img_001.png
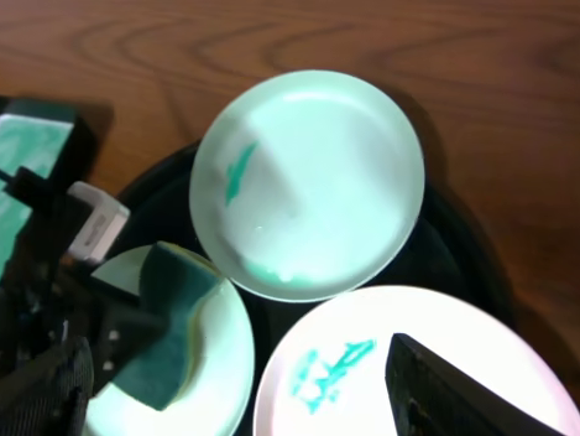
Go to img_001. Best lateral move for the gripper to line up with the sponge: left.
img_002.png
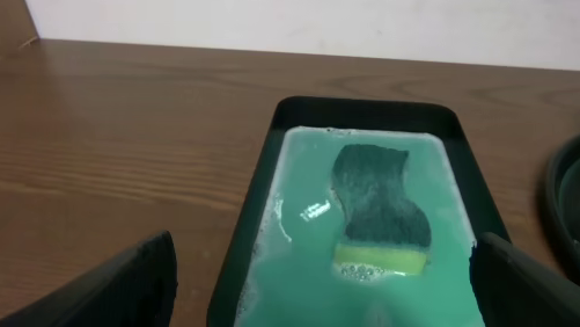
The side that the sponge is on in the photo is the right.
